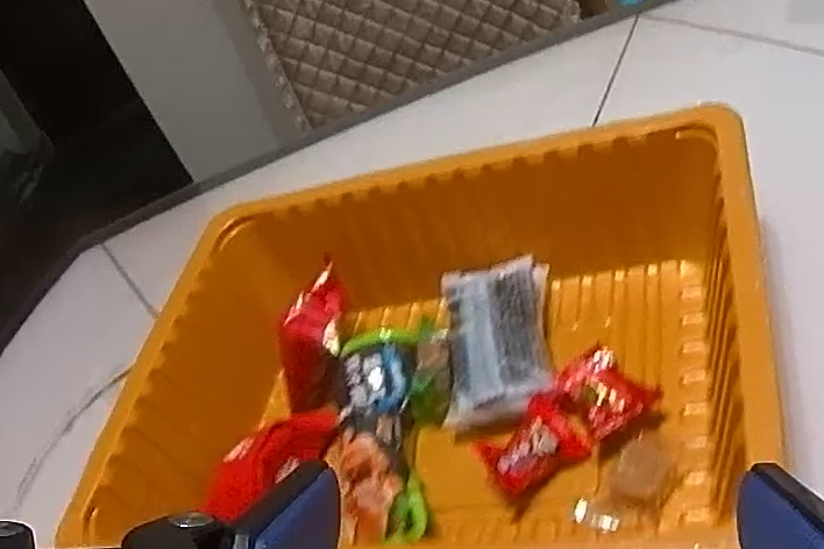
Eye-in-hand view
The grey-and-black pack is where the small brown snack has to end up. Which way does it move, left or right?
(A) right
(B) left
B
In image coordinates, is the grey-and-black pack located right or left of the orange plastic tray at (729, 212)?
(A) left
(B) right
A
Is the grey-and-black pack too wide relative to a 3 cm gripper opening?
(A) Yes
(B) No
A
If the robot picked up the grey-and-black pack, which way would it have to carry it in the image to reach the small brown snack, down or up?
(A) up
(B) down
B
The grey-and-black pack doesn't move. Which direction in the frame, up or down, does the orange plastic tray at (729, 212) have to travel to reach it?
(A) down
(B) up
A
